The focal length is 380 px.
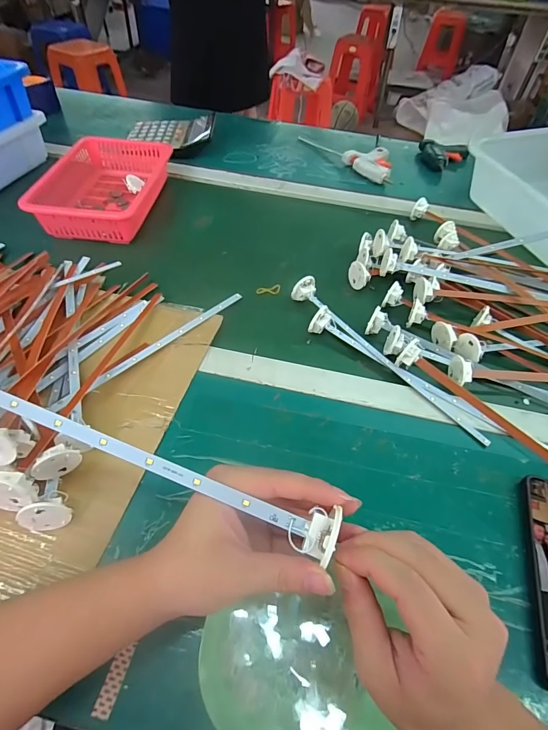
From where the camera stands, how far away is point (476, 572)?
12.64 inches

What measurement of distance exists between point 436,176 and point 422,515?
30.19 inches

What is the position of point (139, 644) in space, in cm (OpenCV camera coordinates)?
(-10.1, 20.9, 28.2)

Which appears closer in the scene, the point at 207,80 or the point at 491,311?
the point at 491,311

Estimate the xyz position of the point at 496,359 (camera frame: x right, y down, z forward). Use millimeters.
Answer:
(279, -7, 474)

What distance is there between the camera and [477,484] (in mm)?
369

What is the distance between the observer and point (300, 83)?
215.2cm

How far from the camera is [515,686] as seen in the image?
27.6 cm

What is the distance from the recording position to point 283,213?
677 mm

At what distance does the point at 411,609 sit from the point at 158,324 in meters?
0.400

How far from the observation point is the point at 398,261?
54.2 cm

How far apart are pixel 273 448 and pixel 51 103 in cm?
100.6

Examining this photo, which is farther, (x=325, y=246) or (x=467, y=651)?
(x=325, y=246)

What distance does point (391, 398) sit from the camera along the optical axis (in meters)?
0.425

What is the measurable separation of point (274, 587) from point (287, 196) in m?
0.669

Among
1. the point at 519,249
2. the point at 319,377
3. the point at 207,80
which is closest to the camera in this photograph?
the point at 319,377

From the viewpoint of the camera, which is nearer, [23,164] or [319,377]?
[319,377]

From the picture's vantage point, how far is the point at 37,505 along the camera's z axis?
305 millimetres

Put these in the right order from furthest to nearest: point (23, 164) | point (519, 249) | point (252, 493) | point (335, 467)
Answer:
point (23, 164) → point (519, 249) → point (335, 467) → point (252, 493)

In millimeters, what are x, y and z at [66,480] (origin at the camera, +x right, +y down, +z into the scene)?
(-194, 108, 353)

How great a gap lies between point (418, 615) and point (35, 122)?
91.9cm

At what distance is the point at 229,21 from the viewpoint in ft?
5.004

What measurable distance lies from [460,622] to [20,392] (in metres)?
0.378
